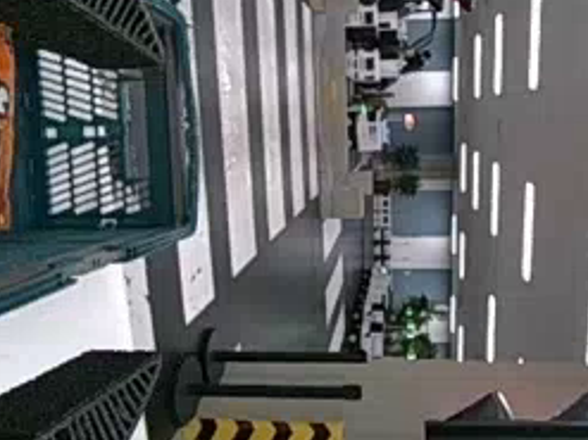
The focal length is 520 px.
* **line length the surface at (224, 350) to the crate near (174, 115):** 267 cm
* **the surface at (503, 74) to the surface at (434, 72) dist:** 378 cm
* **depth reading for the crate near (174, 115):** 48 cm
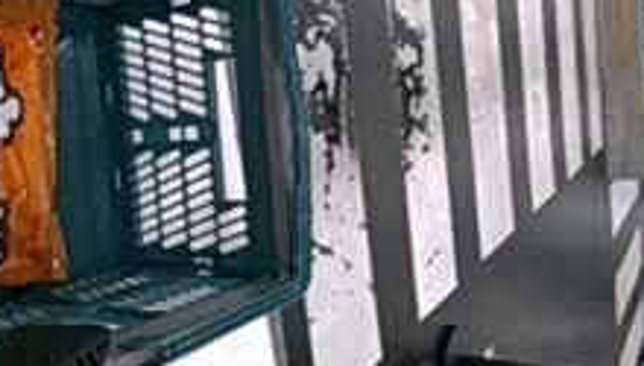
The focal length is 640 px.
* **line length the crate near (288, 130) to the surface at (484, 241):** 299 cm
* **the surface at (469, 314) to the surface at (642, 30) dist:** 534 cm
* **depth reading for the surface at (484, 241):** 322 cm
